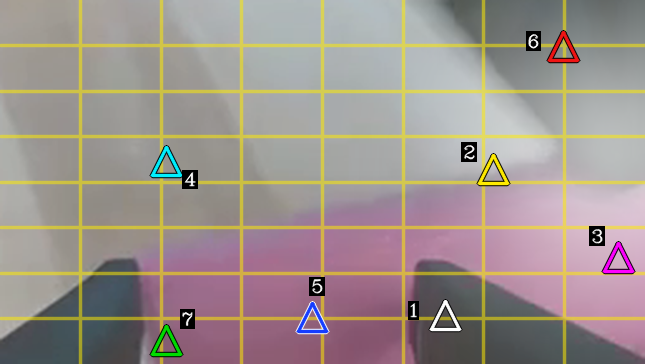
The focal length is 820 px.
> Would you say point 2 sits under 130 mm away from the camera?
no
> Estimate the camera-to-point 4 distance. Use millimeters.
175
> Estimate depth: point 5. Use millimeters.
128
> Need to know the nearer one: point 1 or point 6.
point 1
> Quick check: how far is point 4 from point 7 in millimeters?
61
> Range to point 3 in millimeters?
146
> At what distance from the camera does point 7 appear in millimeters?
123
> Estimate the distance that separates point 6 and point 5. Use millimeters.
59
